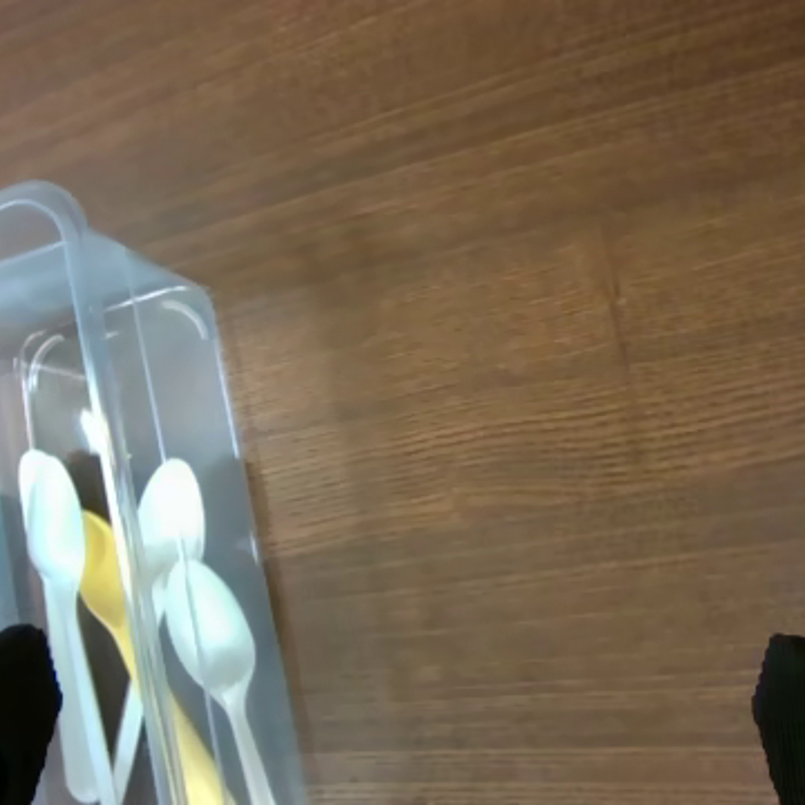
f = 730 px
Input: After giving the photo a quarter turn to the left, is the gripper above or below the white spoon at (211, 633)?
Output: above
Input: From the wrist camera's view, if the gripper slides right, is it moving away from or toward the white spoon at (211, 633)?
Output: away from
